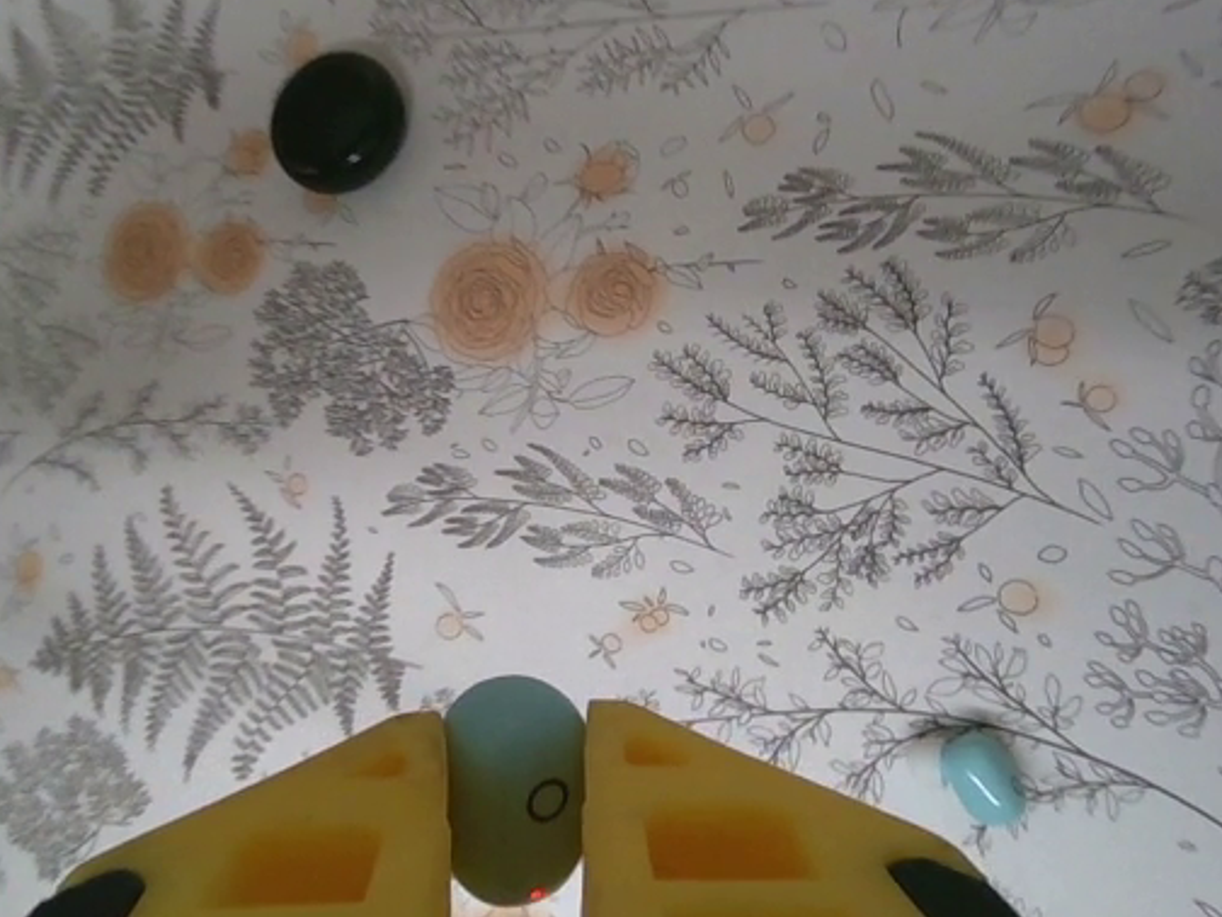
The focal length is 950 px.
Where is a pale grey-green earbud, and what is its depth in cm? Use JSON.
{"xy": [517, 799], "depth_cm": 8.4}
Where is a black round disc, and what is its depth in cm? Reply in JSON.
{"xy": [338, 120], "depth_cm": 31.6}
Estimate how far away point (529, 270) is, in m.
0.30
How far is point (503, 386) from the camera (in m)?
0.30
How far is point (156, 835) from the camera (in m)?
0.07
